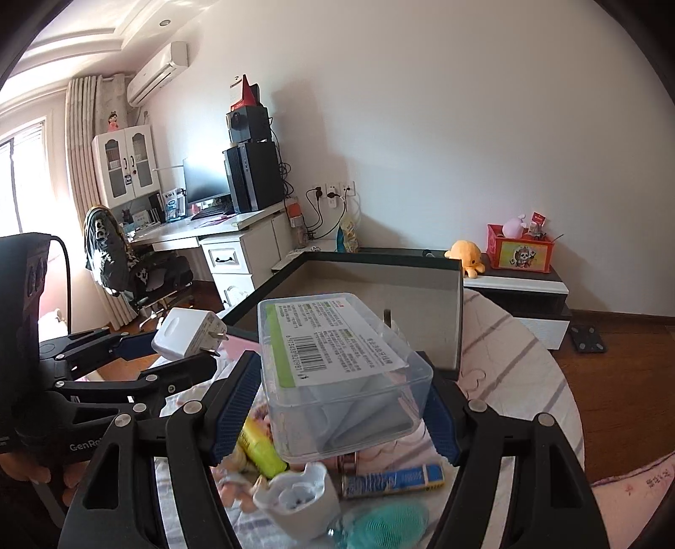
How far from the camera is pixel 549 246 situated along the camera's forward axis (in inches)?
35.26

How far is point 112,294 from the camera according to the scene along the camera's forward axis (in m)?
1.276

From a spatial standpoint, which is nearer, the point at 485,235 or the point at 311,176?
the point at 485,235

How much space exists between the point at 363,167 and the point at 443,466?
1385 millimetres

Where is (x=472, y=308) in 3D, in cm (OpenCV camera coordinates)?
(20.8, 2.8, 34.5)

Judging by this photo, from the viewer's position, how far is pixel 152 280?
4.940 feet

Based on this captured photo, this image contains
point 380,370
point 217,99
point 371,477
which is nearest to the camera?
point 380,370

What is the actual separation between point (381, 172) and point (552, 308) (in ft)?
3.631

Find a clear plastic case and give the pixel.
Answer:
[342, 376]

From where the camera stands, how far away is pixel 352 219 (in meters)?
1.456

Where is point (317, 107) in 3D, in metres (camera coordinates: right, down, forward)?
(-0.081, -1.012, 1.198)

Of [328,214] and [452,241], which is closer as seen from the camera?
[452,241]

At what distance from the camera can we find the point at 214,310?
1.892m

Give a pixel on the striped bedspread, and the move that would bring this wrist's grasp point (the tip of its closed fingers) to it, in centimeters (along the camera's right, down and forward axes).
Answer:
(519, 372), offset (20.8, 5.6, 9.5)

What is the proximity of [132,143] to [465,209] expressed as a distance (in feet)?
8.797

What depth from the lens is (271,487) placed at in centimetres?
14.4

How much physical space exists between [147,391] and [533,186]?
1539 millimetres

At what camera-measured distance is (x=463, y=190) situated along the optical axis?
114.5cm

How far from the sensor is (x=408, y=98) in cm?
101.6
